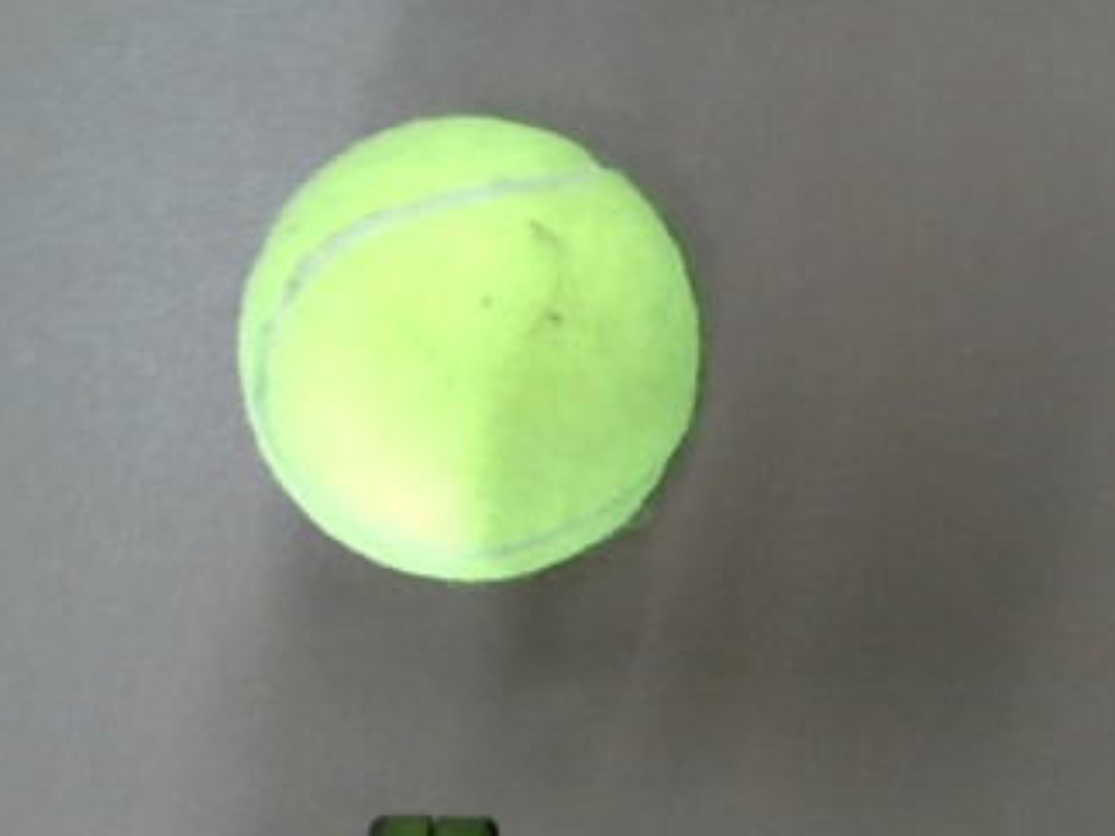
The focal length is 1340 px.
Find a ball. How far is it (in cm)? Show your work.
Position in the image: (466, 349)
Edges: (469, 118), (469, 583)
Size in pixels = 583 - 118 = 465 px
Actual size: about 6.3 cm
Depth = focal length * actual size / size in pixels = 1340 * 6.3 / 465 = 18.2 cm
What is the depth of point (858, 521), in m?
0.226
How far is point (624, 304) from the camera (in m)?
0.174
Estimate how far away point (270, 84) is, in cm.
21.6
